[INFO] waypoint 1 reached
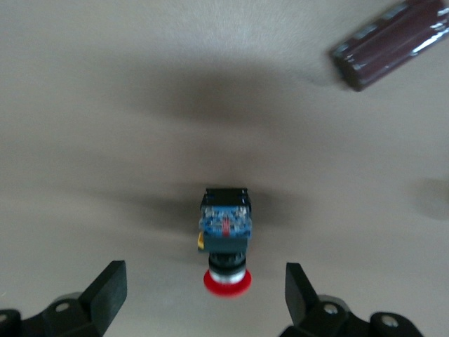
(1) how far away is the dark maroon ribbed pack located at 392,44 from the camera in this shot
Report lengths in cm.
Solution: The dark maroon ribbed pack located at 392,44 has a depth from the camera of 14.5 cm.
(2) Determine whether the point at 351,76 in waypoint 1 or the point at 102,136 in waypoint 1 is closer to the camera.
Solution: Between the point at 102,136 in waypoint 1 and the point at 351,76 in waypoint 1, the nearer to the camera turns out to be the point at 351,76 in waypoint 1.
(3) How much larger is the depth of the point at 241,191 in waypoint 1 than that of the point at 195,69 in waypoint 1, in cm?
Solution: The point at 241,191 in waypoint 1 is farther from the camera than the point at 195,69 in waypoint 1 by 2.7 cm.
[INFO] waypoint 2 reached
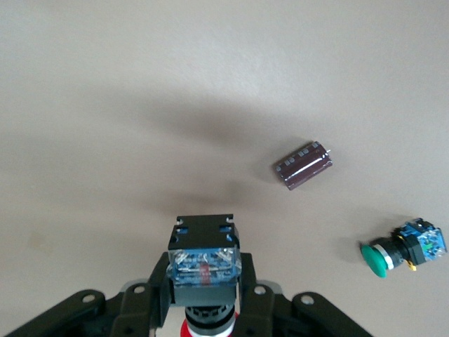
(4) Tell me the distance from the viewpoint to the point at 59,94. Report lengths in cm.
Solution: The camera is separated from the point at 59,94 by 27.9 cm.
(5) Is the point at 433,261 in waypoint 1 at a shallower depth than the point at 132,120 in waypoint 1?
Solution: no
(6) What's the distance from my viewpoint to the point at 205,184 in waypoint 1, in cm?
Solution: The distance between the lens and the point at 205,184 in waypoint 1 is 20.9 cm.
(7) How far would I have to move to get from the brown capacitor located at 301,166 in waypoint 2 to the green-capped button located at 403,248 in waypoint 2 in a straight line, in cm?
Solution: As the crow flies, the brown capacitor located at 301,166 in waypoint 2 to the green-capped button located at 403,248 in waypoint 2 is 15.3 cm.
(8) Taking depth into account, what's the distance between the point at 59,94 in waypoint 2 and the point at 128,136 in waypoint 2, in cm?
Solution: The real-world distance between the point at 59,94 in waypoint 2 and the point at 128,136 in waypoint 2 is approximately 8.1 cm.
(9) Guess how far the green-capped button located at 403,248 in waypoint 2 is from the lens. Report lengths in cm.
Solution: Looking through the camera, the green-capped button located at 403,248 in waypoint 2 is about 29.9 cm away.
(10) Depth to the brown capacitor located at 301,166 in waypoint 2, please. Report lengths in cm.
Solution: The distance from the camera to the brown capacitor located at 301,166 in waypoint 2 comes out to 27.3 cm.
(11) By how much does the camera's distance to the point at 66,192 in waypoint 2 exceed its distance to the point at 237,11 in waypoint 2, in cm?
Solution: The range offset of the point at 66,192 in waypoint 2 beyond the point at 237,11 in waypoint 2 is 5.1 cm.
